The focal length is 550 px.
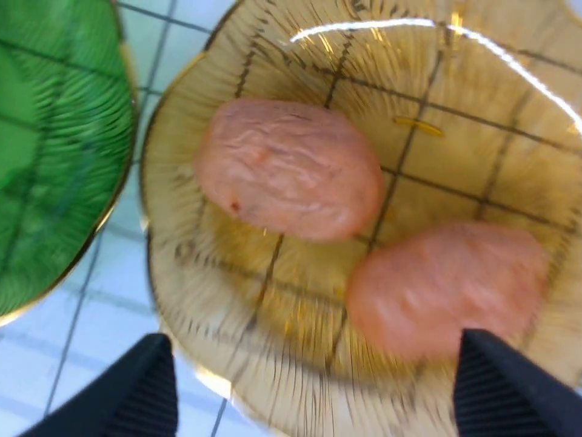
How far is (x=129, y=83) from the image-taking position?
0.867 ft

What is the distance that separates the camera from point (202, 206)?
292 mm

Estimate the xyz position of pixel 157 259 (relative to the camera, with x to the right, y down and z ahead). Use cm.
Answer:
(-6.9, 2.1, 28.6)

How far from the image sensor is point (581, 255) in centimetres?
28.1

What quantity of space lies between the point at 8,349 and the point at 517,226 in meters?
0.29

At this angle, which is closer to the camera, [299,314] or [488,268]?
[488,268]

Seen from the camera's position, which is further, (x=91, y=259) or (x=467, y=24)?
(x=91, y=259)

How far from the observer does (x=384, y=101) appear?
286 mm

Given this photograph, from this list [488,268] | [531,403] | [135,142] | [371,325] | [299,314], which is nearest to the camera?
[531,403]

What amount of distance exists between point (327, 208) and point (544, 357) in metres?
0.14

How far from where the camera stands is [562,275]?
0.28 meters

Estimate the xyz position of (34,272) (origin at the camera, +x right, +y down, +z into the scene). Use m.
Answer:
(-0.133, 0.028, 0.287)

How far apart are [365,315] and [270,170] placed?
81 mm

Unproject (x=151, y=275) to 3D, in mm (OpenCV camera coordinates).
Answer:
(-72, 29, 282)

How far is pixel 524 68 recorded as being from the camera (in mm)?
272

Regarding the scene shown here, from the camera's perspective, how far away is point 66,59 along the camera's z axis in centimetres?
29.0

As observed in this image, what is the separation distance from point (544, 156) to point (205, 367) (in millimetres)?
205

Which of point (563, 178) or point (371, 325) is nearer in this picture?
point (371, 325)

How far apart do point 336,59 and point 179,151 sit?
0.09 metres

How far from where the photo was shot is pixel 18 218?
301 millimetres

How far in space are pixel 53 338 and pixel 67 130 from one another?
0.382 feet

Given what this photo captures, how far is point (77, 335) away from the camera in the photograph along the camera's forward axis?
12.19 inches

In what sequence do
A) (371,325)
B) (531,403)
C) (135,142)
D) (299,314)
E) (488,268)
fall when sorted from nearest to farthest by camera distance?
(531,403) < (488,268) < (371,325) < (135,142) < (299,314)
